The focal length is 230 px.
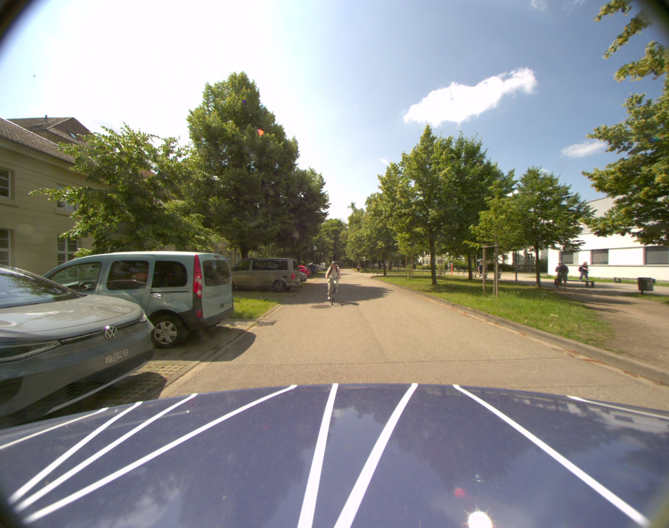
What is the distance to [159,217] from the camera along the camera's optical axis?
7.78 metres

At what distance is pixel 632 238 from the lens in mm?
8873

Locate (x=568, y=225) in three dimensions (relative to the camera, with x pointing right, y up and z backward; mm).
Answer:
(12355, 2179, -12488)

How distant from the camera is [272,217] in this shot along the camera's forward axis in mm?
14962

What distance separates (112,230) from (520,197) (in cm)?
2025

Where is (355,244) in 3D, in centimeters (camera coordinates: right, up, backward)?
(224, 259, -2695)

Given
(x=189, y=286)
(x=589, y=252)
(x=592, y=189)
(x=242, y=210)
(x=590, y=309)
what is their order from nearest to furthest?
(x=189, y=286) < (x=590, y=309) < (x=592, y=189) < (x=242, y=210) < (x=589, y=252)

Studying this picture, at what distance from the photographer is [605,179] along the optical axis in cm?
842

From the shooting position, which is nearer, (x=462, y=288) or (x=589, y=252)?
(x=462, y=288)

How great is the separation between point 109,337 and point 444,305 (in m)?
8.67

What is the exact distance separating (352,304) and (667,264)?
25710mm

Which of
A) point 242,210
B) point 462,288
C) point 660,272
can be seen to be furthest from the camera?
point 660,272

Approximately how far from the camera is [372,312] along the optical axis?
8.04m

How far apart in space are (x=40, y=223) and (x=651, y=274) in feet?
139

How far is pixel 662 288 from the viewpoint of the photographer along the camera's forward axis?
49.3ft

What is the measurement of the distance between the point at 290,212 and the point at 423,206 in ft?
30.3

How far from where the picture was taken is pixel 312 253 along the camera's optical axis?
112ft

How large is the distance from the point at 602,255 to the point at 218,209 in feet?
109

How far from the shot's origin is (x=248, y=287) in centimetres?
1331

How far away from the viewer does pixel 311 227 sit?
16.3 metres

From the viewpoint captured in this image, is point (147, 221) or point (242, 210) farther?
point (242, 210)

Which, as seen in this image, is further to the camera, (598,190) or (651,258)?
(651,258)

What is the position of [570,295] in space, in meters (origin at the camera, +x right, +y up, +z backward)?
(11.53, -1.44, -11.55)
